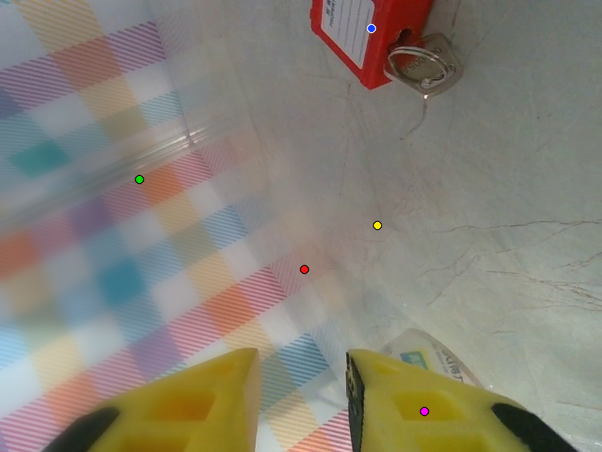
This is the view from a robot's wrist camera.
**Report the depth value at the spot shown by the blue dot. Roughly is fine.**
13 centimeters.

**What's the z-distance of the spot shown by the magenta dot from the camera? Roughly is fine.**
7 centimeters.

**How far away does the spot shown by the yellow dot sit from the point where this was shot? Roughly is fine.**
25 centimeters.

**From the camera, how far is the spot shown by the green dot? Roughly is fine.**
90 centimeters.

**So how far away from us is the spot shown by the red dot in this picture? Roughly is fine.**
51 centimeters.

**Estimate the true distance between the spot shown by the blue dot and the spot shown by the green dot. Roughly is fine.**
87 centimeters.

